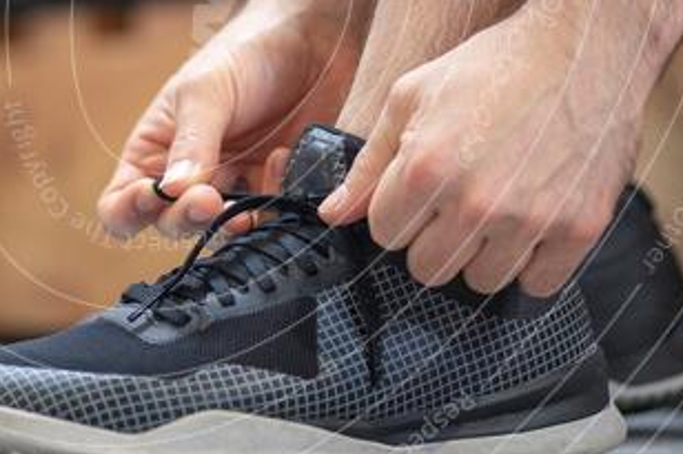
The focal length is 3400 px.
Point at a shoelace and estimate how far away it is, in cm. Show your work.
Location: (240, 258)
Edges: (129, 317), (315, 215)
Size in pixels = sqrt((315 - 129)^2 + (317 - 215)^2) = 212 px
True size ≈ 9.1 cm
Depth = focal length * true size / size in pixels = 3400 * 9.1 / 212 = 145.9 cm
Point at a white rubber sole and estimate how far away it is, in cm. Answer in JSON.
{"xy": [236, 444], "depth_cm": 142.6}
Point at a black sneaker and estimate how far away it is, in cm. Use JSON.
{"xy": [289, 366], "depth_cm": 144.1}
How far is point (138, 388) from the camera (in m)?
1.412
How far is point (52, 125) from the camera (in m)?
2.110
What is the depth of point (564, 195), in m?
1.423
